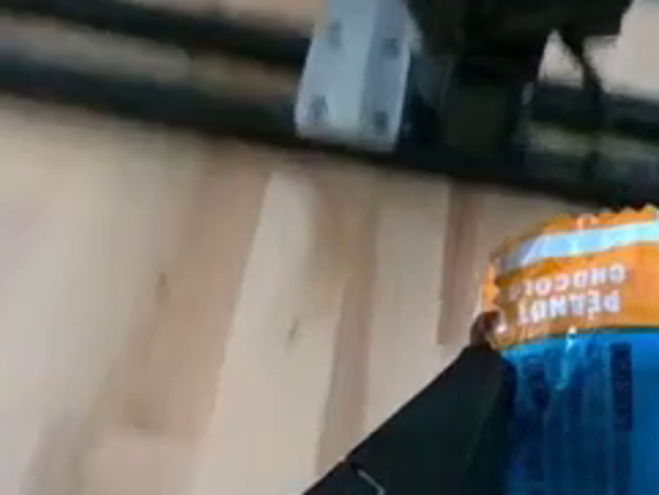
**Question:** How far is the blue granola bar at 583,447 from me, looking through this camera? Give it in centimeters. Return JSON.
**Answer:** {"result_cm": 9.5}

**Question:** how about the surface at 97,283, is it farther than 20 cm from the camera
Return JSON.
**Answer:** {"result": true}

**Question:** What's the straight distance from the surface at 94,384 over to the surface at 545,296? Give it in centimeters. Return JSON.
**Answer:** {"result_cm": 29.8}

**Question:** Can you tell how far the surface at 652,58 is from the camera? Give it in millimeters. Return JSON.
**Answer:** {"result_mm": 506}

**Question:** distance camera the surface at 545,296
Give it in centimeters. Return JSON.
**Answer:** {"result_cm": 10.0}

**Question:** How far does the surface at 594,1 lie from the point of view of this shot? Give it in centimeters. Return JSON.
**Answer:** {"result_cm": 34.4}

